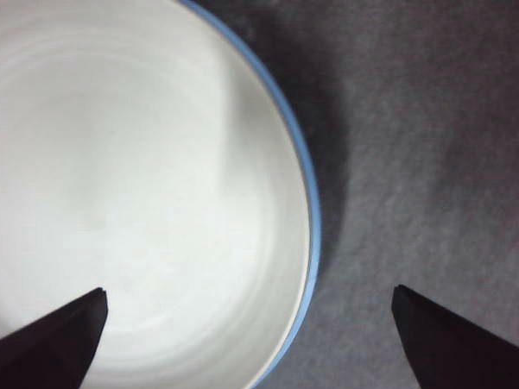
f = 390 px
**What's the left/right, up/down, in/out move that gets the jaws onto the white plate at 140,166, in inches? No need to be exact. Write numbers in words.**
left two inches, then up one inch, then forward three inches

